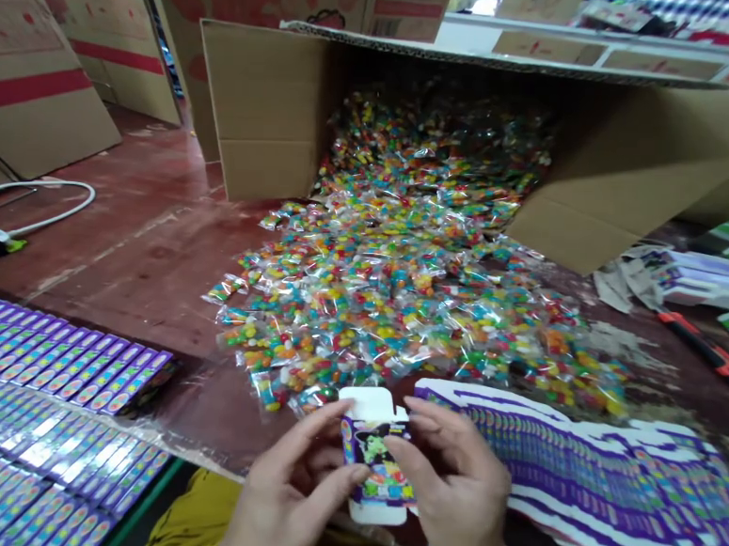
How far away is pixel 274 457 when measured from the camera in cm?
21.7

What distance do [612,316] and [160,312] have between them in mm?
716

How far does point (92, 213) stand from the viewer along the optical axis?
50.1 cm

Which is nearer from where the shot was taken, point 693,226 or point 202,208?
point 202,208

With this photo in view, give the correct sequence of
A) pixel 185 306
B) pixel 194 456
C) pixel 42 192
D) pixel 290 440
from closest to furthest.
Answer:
pixel 290 440 < pixel 194 456 < pixel 185 306 < pixel 42 192

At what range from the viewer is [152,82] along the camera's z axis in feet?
2.353

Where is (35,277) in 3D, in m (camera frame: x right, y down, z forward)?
(-0.499, 0.008, 0.387)

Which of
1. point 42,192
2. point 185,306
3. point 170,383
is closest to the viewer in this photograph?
point 170,383

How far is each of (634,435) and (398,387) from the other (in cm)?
27.9

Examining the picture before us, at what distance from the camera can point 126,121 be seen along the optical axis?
2.661 ft

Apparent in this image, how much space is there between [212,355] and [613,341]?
595mm

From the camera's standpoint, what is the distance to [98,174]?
0.594 metres

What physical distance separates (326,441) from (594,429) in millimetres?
323

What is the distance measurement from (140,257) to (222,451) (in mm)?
390

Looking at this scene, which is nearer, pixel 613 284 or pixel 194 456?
pixel 194 456

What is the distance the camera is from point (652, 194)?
1.418 ft

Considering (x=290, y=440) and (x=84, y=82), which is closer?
(x=290, y=440)

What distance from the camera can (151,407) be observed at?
304 millimetres

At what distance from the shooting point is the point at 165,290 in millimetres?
415

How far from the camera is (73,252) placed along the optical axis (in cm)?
43.5

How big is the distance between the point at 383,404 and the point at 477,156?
21.92 inches

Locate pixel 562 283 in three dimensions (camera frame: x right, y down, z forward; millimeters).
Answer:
(356, 23, 594)

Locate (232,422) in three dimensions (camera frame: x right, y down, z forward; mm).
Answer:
(-147, 215, 314)
